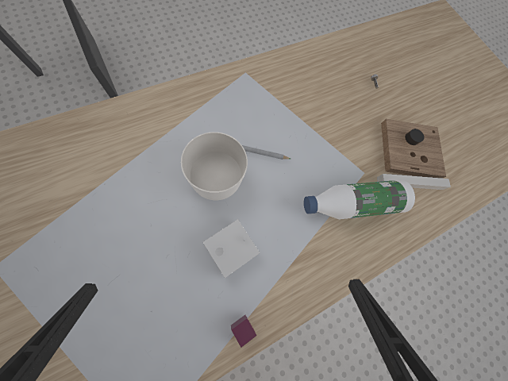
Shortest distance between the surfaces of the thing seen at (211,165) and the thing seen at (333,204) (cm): 11.1
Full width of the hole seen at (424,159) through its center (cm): 1.6
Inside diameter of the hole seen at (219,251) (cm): 1.2
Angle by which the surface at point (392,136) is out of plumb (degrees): 89
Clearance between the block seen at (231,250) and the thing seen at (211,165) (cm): 4.4
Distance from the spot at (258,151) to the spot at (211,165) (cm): 9.1
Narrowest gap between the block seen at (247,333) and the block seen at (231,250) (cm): 6.4
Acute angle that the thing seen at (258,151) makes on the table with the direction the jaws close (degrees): 11
